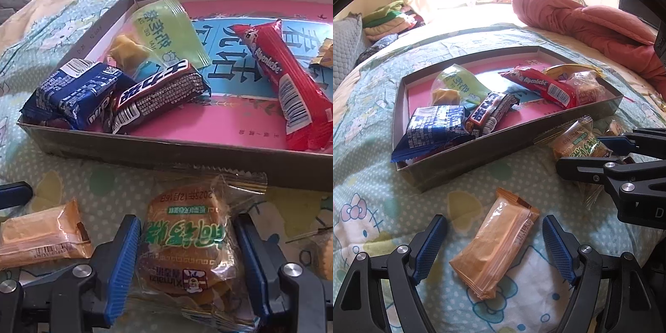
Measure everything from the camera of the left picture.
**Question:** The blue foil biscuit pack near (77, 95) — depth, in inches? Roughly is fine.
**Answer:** 6in

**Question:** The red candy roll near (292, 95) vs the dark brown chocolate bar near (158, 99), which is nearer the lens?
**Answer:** the red candy roll

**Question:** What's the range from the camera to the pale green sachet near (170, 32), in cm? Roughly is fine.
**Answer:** 19cm

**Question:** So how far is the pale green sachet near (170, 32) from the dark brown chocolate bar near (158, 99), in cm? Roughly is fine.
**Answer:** 7cm

